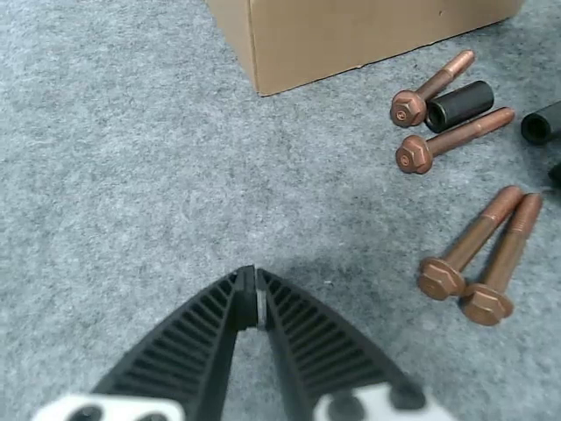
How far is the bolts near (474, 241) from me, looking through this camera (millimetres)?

Maybe 181 mm.

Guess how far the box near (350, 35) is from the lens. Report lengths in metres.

Approximately 0.220 m.

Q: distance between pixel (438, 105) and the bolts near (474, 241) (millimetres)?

That's roughly 76 mm.

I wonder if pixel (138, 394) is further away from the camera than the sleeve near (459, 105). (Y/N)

N.

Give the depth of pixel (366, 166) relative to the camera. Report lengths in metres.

That's 0.214 m.

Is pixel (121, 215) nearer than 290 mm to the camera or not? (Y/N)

Y.

